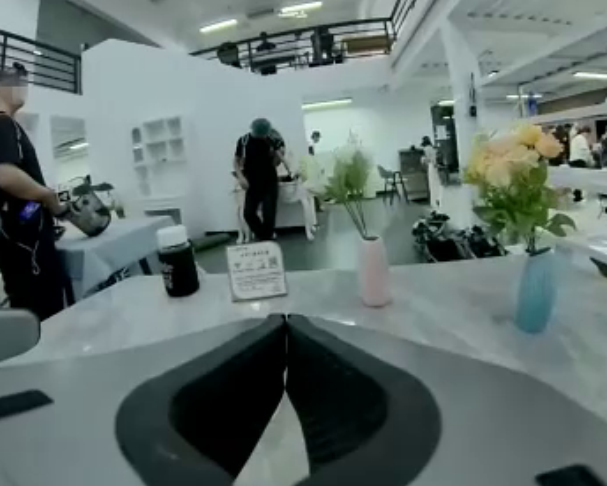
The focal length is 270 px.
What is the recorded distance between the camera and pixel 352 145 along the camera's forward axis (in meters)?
0.407

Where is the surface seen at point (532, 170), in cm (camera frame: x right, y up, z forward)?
(30.1, 8.0, 28.2)

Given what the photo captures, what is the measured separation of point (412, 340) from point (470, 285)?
8.41 inches

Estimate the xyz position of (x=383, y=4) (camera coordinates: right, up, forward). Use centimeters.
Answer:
(174.8, 471.8, 396.8)

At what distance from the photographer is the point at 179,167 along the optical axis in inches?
133.32

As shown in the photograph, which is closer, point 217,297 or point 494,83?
point 217,297

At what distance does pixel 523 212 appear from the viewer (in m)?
0.303

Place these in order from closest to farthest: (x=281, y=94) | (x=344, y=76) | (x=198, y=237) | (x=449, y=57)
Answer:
(x=449, y=57) < (x=281, y=94) < (x=198, y=237) < (x=344, y=76)

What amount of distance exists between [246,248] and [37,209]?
106.5 cm

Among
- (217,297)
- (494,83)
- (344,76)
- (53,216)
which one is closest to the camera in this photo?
(217,297)

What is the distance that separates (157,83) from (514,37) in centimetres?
515.4

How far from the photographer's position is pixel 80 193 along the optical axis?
1034 millimetres

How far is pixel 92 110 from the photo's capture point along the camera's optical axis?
10.276 feet

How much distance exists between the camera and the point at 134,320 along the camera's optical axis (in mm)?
493

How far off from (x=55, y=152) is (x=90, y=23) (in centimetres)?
269.8

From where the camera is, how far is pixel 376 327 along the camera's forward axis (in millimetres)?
435

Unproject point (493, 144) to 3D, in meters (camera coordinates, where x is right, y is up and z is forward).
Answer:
(0.275, 0.129, 0.321)

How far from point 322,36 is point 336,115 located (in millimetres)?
1589

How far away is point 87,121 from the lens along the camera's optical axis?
10.411 feet

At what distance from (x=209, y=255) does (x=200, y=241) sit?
40.3 centimetres

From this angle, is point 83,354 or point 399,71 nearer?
point 83,354

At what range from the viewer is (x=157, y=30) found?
4404 mm

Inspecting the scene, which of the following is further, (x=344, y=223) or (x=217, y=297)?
(x=344, y=223)
